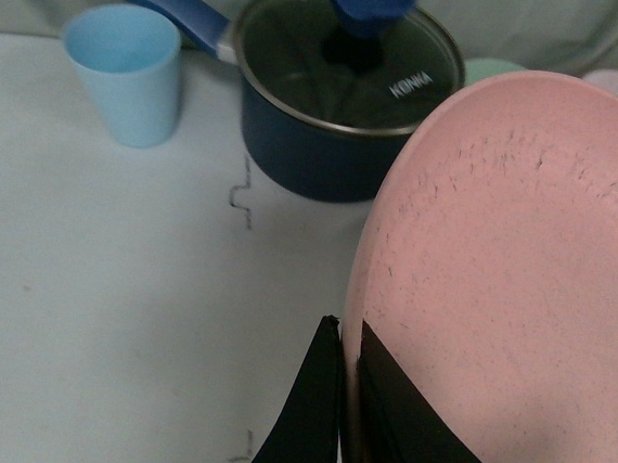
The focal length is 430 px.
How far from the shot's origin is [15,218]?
0.298 metres

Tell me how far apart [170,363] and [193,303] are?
1.64 inches

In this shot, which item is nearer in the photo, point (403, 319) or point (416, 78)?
point (403, 319)

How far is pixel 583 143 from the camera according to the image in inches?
6.89

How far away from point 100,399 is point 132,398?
18 millimetres

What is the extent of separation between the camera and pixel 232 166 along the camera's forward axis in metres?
0.353

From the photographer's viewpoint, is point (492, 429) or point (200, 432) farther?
point (200, 432)

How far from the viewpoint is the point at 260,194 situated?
34.2 centimetres

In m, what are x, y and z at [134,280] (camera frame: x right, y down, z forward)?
(-0.117, 0.033, 0.287)

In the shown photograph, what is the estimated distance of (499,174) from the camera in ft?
0.522

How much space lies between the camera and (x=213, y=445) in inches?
9.52

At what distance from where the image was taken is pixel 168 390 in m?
0.254

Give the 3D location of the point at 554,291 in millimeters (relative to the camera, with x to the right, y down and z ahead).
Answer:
(86, 21, 154)

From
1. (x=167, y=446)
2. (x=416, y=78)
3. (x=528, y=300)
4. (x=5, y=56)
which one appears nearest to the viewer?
(x=528, y=300)

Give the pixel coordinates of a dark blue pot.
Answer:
(344,85)

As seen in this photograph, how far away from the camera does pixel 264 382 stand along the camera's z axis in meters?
0.264

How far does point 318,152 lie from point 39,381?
0.220 meters

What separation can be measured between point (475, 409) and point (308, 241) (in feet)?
0.694
